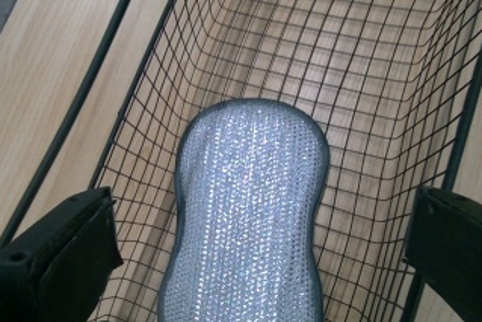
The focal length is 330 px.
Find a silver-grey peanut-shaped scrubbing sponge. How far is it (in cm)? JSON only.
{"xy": [247, 233], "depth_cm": 19.4}
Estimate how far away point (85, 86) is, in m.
0.122
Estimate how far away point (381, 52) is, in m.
0.218
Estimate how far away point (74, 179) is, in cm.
25.0
